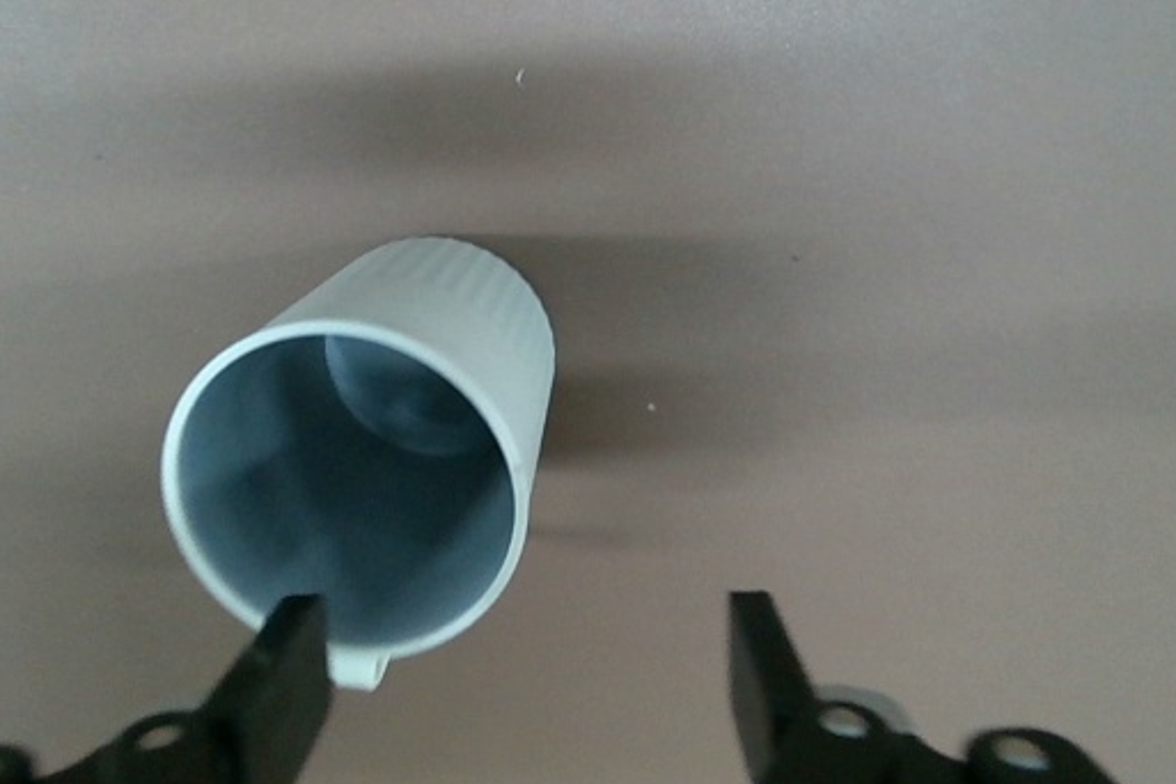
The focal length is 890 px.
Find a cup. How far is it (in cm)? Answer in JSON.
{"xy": [349, 455], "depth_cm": 27.9}
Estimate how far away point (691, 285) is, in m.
0.280
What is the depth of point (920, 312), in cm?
27.8
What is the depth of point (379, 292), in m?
0.219
